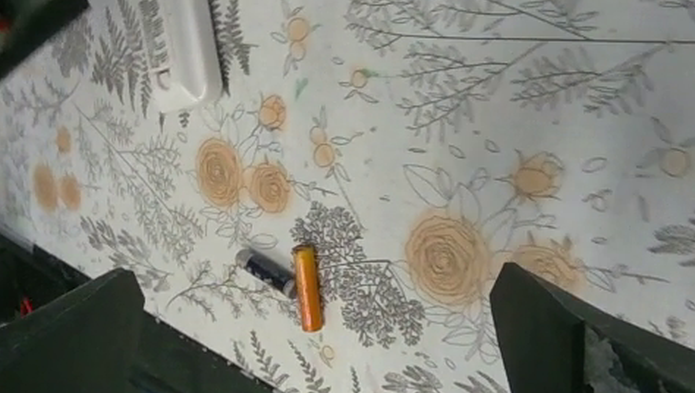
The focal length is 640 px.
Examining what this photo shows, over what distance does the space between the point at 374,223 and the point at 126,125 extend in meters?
0.200

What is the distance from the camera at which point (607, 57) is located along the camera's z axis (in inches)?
8.63

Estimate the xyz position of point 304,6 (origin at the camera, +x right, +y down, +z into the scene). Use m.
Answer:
(-0.021, -0.089, 0.297)

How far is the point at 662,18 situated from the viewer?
0.207 meters

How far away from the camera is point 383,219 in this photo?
289 mm

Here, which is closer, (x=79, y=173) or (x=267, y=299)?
(x=267, y=299)

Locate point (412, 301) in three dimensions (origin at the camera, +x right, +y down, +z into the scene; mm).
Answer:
(29, 47, 287)

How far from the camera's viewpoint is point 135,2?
1.235ft

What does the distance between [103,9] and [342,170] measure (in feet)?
0.695

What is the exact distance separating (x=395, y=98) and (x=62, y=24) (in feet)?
0.683

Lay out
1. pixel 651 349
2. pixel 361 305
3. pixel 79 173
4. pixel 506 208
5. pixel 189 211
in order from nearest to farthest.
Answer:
pixel 651 349
pixel 506 208
pixel 361 305
pixel 189 211
pixel 79 173

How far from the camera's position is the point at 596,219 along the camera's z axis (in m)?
0.231

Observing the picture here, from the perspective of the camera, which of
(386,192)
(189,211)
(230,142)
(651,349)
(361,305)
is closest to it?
(651,349)

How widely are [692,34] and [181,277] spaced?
30.6 cm

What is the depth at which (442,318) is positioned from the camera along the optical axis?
0.279 metres

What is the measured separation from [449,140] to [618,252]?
0.253 ft

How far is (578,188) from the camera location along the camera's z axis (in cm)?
23.3

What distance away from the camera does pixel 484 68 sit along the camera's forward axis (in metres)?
0.247

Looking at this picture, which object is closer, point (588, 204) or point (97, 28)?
point (588, 204)

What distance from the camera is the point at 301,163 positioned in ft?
1.034

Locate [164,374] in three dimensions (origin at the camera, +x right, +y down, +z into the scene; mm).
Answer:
(-125, 122, 427)

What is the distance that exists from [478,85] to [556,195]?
0.169 ft

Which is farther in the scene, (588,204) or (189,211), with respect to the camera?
(189,211)
